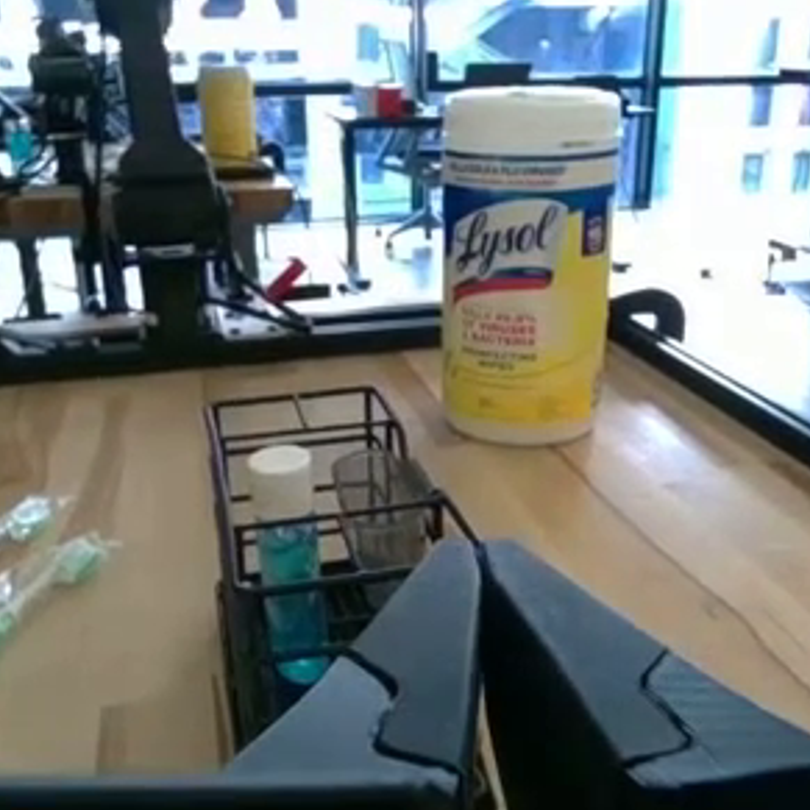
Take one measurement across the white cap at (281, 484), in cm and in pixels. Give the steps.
True size ~ 2.7 cm
Edge pixels: (278, 446), (284, 518)
Size in pixels = sqrt((284 - 278)**2 + (518 - 446)**2) = 72 px
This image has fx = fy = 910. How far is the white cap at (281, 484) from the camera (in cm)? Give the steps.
Depth = focal length * true size / size in pixels = 910 * 2.7 / 72 = 34.1 cm
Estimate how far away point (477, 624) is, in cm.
8.3
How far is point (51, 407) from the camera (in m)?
0.65
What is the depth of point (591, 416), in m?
0.59
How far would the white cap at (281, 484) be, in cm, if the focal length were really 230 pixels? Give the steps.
Depth = focal length * true size / size in pixels = 230 * 2.7 / 72 = 8.6 cm
